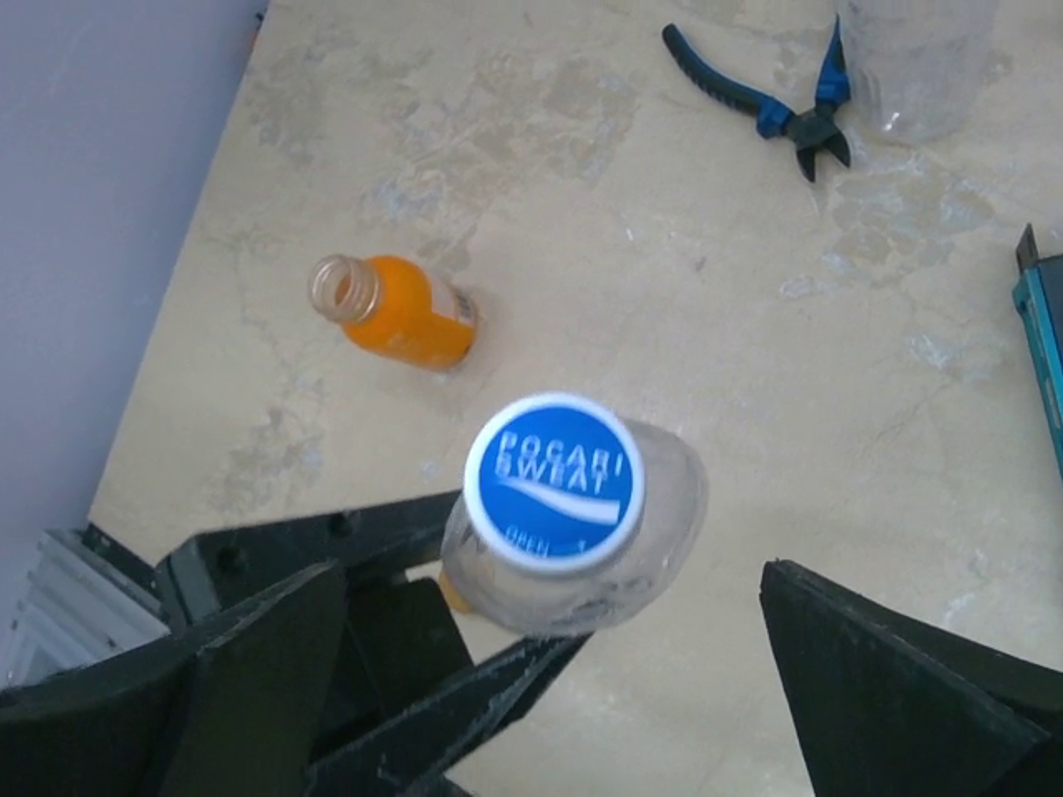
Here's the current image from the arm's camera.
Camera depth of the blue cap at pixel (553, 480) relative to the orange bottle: closer.
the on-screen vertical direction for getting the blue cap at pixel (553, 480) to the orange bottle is up
